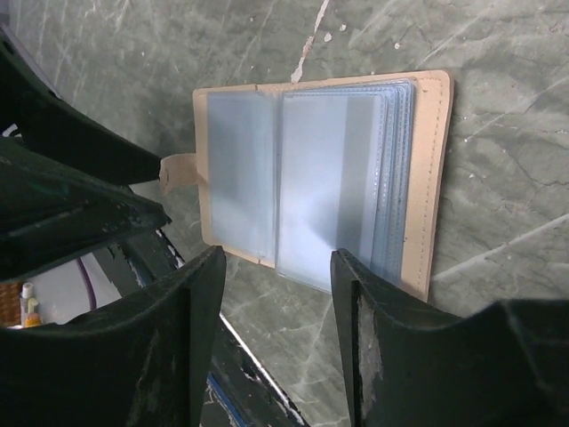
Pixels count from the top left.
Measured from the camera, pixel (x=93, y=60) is 33 cm away.
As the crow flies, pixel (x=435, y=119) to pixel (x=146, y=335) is 12 cm.
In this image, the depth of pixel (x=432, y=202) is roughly 14 cm.
